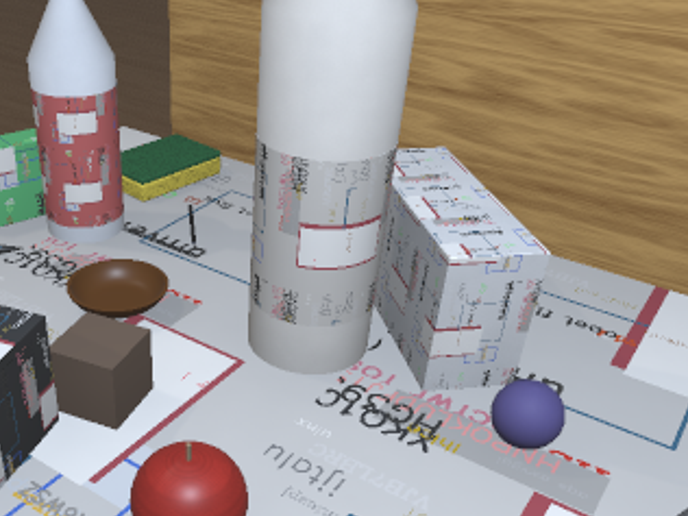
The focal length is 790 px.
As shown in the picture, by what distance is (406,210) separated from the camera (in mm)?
561

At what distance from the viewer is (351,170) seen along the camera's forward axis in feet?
1.57

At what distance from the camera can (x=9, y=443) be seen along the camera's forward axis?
42.0 cm

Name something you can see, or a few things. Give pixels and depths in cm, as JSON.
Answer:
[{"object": "ball", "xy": [527, 414], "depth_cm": 47.9}, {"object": "sponge", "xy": [166, 166], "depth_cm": 77.8}, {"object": "bottle", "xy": [329, 120], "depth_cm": 46.1}]

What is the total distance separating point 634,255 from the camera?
0.81 metres

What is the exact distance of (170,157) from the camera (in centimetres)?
79.8

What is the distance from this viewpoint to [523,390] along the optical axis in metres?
0.49

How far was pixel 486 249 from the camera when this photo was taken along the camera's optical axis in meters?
0.51

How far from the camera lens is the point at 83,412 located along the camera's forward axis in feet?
1.56

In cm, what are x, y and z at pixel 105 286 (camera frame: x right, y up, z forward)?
(-18.9, -2.1, 61.2)
